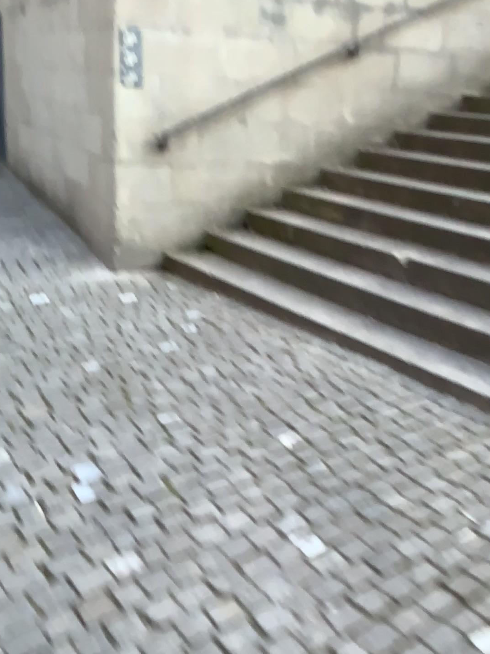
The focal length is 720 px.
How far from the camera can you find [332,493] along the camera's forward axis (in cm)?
251

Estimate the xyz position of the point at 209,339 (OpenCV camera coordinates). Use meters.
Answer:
(-0.20, 0.07, 4.09)

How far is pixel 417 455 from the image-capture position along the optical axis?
9.09 ft

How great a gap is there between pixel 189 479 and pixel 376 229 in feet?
9.56

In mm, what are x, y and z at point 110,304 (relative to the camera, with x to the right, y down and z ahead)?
(-854, -139, 4625)

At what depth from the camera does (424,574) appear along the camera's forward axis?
207 centimetres

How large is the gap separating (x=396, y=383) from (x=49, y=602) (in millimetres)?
2004

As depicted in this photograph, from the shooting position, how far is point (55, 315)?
4.42 metres

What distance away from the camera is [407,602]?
1.96 metres

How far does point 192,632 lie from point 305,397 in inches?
62.1

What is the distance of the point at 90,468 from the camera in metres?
2.66

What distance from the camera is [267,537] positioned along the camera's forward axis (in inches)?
88.6

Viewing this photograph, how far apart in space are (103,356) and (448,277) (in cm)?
200

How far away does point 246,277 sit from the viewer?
4.77 m

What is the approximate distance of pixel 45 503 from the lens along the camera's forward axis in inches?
96.2

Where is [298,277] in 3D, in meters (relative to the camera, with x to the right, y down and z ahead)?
(0.34, -0.32, 4.62)

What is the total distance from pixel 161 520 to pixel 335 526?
569 mm
